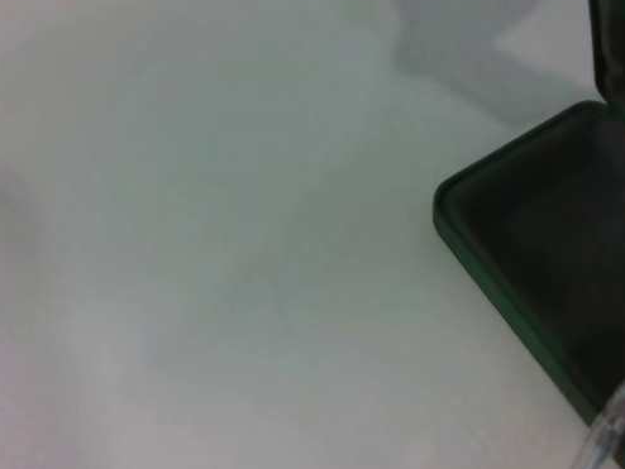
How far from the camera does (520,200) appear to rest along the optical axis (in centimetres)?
23.6

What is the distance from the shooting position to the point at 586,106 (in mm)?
247

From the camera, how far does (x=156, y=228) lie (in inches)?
10.06

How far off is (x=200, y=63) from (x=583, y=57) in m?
0.136

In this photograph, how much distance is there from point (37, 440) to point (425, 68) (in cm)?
17.6

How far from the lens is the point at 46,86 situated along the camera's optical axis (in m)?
0.285

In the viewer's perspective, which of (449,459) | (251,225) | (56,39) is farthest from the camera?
(56,39)

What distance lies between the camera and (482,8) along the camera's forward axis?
28.1 centimetres

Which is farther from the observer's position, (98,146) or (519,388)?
(98,146)

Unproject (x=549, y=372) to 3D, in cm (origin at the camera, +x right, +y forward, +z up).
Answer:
(6.7, 22.0, -3.9)

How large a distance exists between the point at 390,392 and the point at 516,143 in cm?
8.9

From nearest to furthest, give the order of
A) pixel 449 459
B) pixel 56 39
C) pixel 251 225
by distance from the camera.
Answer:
pixel 449 459, pixel 251 225, pixel 56 39

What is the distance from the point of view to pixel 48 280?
25.1 centimetres

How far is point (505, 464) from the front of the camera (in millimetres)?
213

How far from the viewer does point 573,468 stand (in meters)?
0.211

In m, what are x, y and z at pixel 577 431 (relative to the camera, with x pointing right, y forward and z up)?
(0.073, 0.215, -0.055)

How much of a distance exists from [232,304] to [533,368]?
9.2 centimetres

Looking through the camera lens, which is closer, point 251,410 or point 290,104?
point 251,410

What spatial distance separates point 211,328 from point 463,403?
0.079 m

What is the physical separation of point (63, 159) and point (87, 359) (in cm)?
7.5

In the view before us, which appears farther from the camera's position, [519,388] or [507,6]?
[507,6]

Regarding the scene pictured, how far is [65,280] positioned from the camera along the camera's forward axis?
25.1 centimetres

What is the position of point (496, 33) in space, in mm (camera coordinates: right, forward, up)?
(66, 275, 72)
